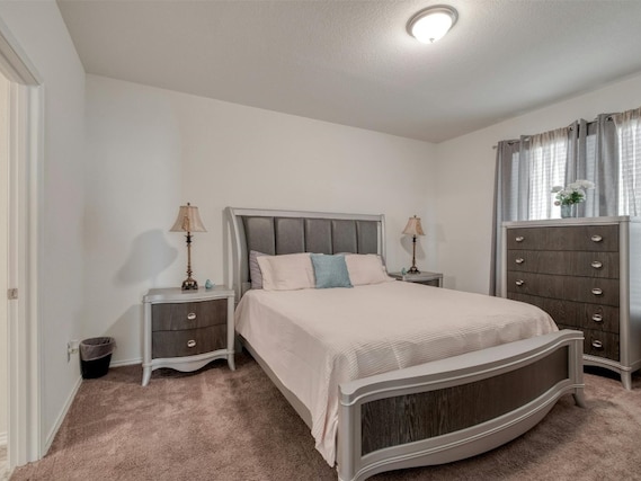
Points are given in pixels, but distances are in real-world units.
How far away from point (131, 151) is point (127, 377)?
6.55ft

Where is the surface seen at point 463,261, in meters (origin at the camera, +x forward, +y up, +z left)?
(4.31, -0.30, -1.99)

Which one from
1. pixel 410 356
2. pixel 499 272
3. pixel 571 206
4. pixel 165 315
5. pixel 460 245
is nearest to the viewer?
pixel 410 356

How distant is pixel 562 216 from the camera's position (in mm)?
2921

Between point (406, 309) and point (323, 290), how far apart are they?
916mm

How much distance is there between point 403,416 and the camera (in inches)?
53.4

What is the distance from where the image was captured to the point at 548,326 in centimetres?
206

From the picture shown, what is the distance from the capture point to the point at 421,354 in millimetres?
1527

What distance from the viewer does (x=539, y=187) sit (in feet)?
11.2

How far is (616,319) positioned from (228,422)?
304cm

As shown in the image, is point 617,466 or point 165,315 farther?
point 165,315

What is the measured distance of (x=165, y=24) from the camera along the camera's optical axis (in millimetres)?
2066

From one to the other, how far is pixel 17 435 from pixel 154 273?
153 cm

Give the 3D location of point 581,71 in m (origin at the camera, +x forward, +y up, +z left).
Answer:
(2.65, 1.44, -2.22)

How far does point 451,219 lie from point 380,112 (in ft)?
6.36

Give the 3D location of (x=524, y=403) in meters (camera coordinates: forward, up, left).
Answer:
(1.72, -0.90, -1.13)

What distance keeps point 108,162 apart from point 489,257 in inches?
172

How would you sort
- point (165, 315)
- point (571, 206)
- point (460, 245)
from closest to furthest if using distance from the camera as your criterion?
point (165, 315) < point (571, 206) < point (460, 245)

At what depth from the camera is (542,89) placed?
2969 mm

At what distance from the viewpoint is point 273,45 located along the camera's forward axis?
2.29 metres

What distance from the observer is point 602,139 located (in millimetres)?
2881

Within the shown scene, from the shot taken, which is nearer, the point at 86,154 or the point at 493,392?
the point at 493,392
